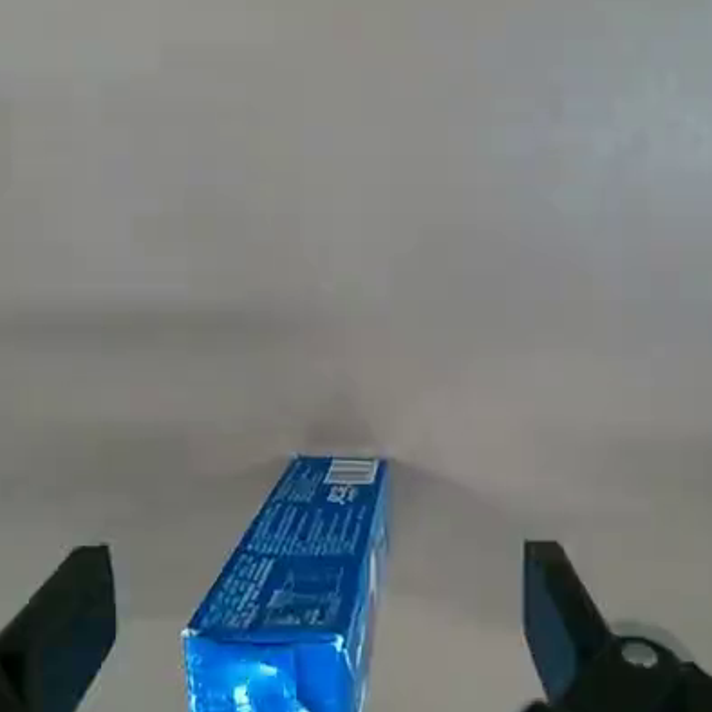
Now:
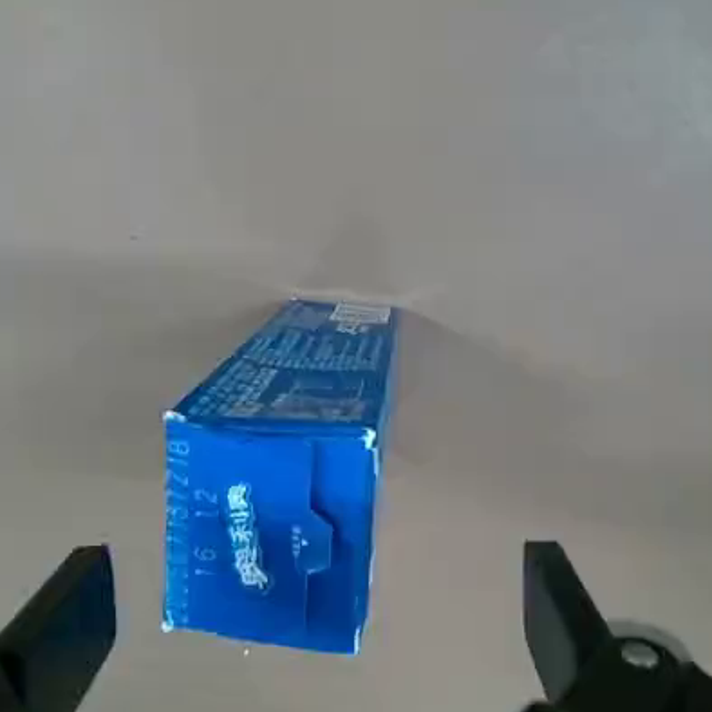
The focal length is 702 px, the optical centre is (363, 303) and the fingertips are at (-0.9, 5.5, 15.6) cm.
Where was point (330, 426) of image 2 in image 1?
[309, 631]
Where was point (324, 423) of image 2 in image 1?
[305, 629]
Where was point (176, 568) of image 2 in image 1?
out of view
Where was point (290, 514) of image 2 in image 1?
[282, 706]
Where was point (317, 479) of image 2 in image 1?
[300, 679]
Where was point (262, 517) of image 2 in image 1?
[261, 710]
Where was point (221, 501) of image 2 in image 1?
[229, 699]
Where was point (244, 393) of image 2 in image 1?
[246, 592]
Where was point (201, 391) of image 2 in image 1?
[212, 597]
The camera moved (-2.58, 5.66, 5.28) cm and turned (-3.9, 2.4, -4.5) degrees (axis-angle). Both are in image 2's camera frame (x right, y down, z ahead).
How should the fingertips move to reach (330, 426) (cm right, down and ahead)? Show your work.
In image 1: (309, 631)
Lens distortion: small
Corrected for the turn = (309, 631) rotated by (3.9, -2.4, 4.5) degrees = (258, 570)
Disparity in y = 570 - 426 = 144 px
Pixels from centre = 570 - 303 = 267 px
Depth = (focal length * move down - pixels from centre * move ahead) / disparity = (702 * 5.66 - 267 * 5.28) / 144 = (3973.32 - 1409.76) / 144 = 2563.56 / 144 = 17.8 cm
Right of the camera = (x - centre x) * depth / focal length = (330 - 363) * 17.8 / 702 = -0.8 cm
Down from the camera = (y - centre y) * depth / focal length = (426 - 303) * 17.8 / 702 = 3.1 cm
From the fingertips = (right, down, depth) - fingertips = (-0.8, 3.1, 17.8) - (-0.9, 5.5, 15.6) = (0.1, -2.4, 2.2) cm
Between the fingers? no
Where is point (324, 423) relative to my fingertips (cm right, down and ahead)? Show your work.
In image 1: (305, 629)
Lens distortion: small
Corrected for the turn = (305, 629) rotated by (3.9, -2.4, 4.5) degrees = (254, 568)
Disparity in y = 568 - 423 = 145 px
Pixels from centre = 568 - 303 = 265 px
Depth = (focal length * move down - pixels from centre * move ahead) / disparity = (702 * 5.66 - 265 * 5.28) / 145 = (3973.32 - 1399.2) / 145 = 2574.12 / 145 = 17.8 cm
Right of the camera = (x - centre x) * depth / focal length = (324 - 363) * 17.8 / 702 = -1.0 cm
Down from the camera = (y - centre y) * depth / focal length = (423 - 303) * 17.8 / 702 = 3.0 cm
From the fingertips = (right, down, depth) - fingertips = (-1.0, 3.0, 17.8) - (-0.9, 5.5, 15.6) = (-0.1, -2.5, 2.2) cm
Between the fingers? no
